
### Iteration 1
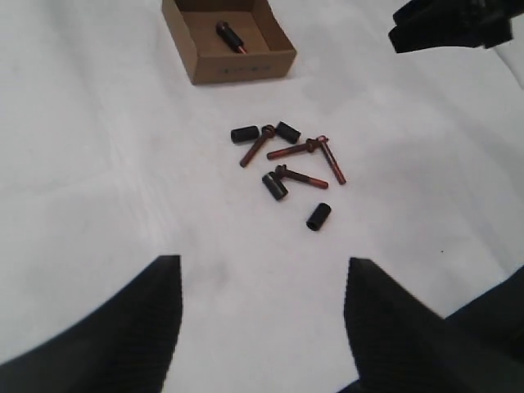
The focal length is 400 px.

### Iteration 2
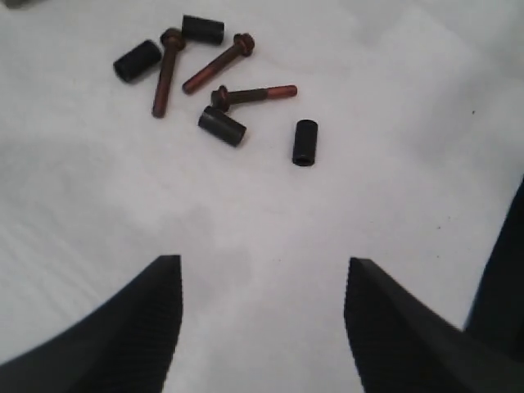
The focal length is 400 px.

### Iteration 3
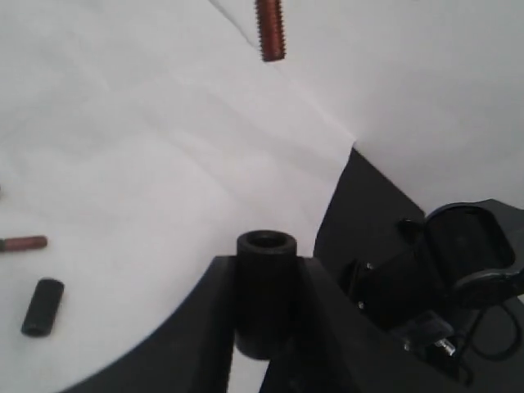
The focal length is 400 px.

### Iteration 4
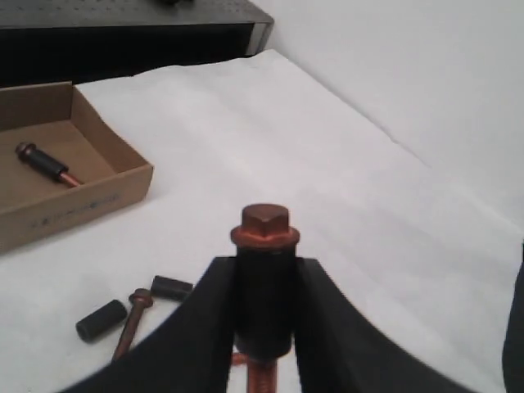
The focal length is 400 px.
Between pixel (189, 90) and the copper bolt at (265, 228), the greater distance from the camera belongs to pixel (189, 90).
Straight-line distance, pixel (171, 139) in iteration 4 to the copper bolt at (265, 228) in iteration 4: 409 mm.
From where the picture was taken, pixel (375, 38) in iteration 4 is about 696 mm away.
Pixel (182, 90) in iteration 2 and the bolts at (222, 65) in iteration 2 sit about 39 mm from each other.
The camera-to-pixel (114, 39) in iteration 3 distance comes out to 510 mm.
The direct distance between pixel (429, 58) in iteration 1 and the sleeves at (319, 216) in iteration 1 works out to 431 mm.
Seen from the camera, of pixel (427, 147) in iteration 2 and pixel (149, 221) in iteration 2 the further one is pixel (427, 147) in iteration 2.
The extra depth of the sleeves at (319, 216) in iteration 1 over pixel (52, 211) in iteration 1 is 77 mm.
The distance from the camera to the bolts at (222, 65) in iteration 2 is 321 mm.
